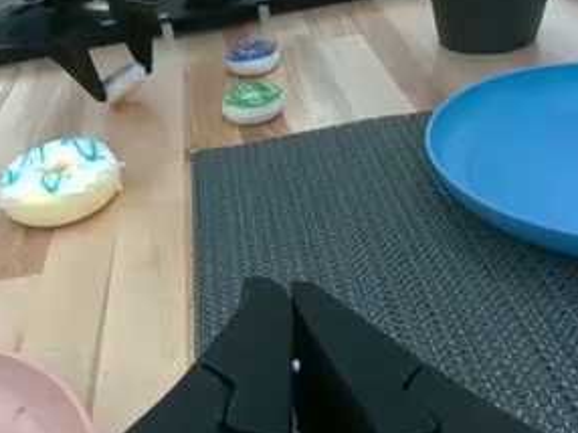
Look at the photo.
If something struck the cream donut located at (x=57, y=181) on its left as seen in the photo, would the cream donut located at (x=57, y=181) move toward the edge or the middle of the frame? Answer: the middle
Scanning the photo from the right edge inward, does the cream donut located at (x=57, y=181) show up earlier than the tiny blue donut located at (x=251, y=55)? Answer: no
